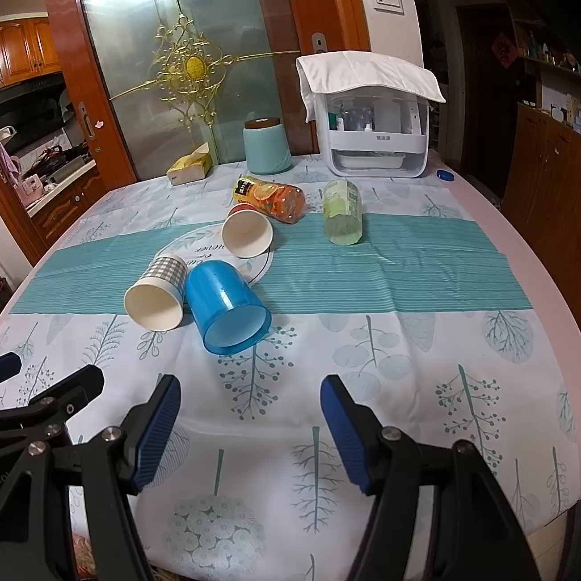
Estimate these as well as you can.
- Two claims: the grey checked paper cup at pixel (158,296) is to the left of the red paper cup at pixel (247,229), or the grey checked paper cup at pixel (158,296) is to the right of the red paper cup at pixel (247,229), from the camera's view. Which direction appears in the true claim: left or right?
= left
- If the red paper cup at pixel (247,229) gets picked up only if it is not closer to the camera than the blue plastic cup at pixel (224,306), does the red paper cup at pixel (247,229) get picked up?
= yes
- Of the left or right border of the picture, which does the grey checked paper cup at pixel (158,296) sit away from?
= right
